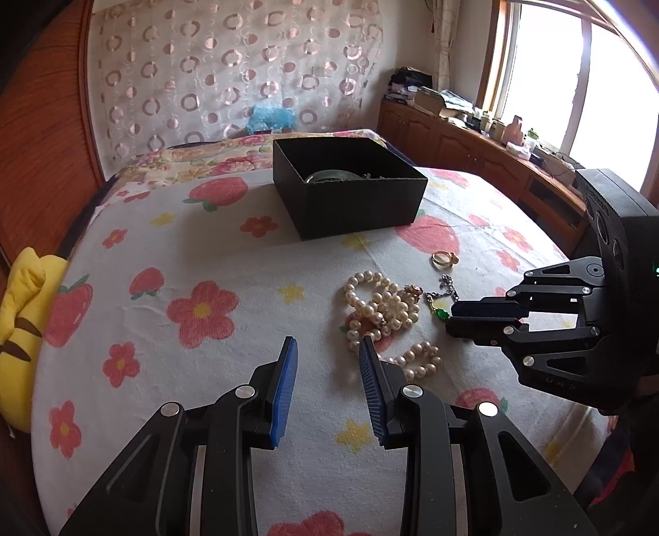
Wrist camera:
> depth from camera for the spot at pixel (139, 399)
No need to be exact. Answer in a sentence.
Seen from the camera, the spot at pixel (139, 399) lies at a depth of 11 cm.
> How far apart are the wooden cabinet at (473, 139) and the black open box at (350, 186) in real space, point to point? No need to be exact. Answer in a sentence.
From the wooden cabinet at (473, 139) to the black open box at (350, 186) it is 151 cm.
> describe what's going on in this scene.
a black gripper is reaching over a bed covered with a white sheet printed with strawberries, flowers and stars. an open black box and some pearl jewelry are on the bed, and another black gripper comes in from the right. behind it are a cluttered wooden cabinet, a bright window and a patterned curtain.
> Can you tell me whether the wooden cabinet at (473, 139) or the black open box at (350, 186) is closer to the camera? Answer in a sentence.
Comparing the wooden cabinet at (473, 139) with the black open box at (350, 186), the nearer to the camera is the black open box.
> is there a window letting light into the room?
yes, on the right
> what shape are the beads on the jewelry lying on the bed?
round, like little balls
